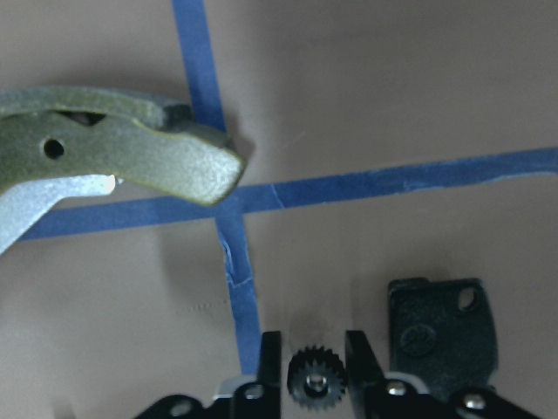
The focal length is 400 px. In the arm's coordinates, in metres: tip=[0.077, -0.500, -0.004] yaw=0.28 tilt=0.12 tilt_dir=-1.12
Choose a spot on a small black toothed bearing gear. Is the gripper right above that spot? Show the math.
Small black toothed bearing gear: pixel (316, 382)
Where the gripper would land: (312, 356)
Error right in the picture ≈ 0.000 m
Error up in the picture ≈ -0.004 m
Picture right, in the arm's axes = (cos(yaw), sin(yaw)) = (cos(0.28), sin(0.28)) = (0.961, 0.276)
Picture up, in the arm's axes = (-sin(yaw), cos(yaw)) = (-0.276, 0.961)
Move = error right × picture right + error up × picture up = 0.000 × (0.961, 0.276) + (-0.004) × (-0.276, 0.961) = (0.001, -0.004) m
Goal = tip + move = (0.077, -0.500) + (0.001, -0.004) = (0.078, -0.504) m
Distance to move = √(0.001² + (-0.004)²) = 0.004 m
Lined up (within 0.02 m)? 0.004 < 0.02, so yes
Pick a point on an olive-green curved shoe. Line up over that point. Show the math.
Olive-green curved shoe: pixel (132, 161)
Where the gripper would land: (312, 356)
Error right in the picture ≈ -0.056 m
Error up in the picture ≈ 0.080 m
Picture right, in the arm's axes = (cos(yaw), sin(yaw)) = (cos(0.28), sin(0.28)) = (0.961, 0.276)
Picture up, in the arm's axes = (-sin(yaw), cos(yaw)) = (-0.276, 0.961)
Move = error right × picture right + error up × picture up = -0.056 × (0.961, 0.276) + 0.080 × (-0.276, 0.961) = (-0.076, 0.061) m
Goal = tip + move = (0.077, -0.500) + (-0.076, 0.061) = (0.001, -0.439) m
Distance to move = √((-0.076)² + 0.061²) = 0.097 m
Lined up before moving (within 0.02 m)? 0.097 ≥ 0.02, so no
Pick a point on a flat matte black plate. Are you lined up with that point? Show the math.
Flat matte black plate: pixel (443, 326)
Where the gripper would land: (312, 356)
Error right in the picture ≈ 0.049 m
Error up in the picture ≈ 0.014 m
Picture right, in the arm's axes = (cos(yaw), sin(yaw)) = (cos(0.28), sin(0.28)) = (0.961, 0.276)
Picture up, in the arm's axes = (-sin(yaw), cos(yaw)) = (-0.276, 0.961)
Move = error right × picture right + error up × picture up = 0.049 × (0.961, 0.276) + 0.014 × (-0.276, 0.961) = (0.043, 0.027) m
Goal = tip + move = (0.077, -0.500) + (0.043, 0.027) = (0.120, -0.473) m
Distance to move = √(0.043² + 0.027²) = 0.051 m
Lined up (within 0.02 m)? 0.051 ≥ 0.02, so no
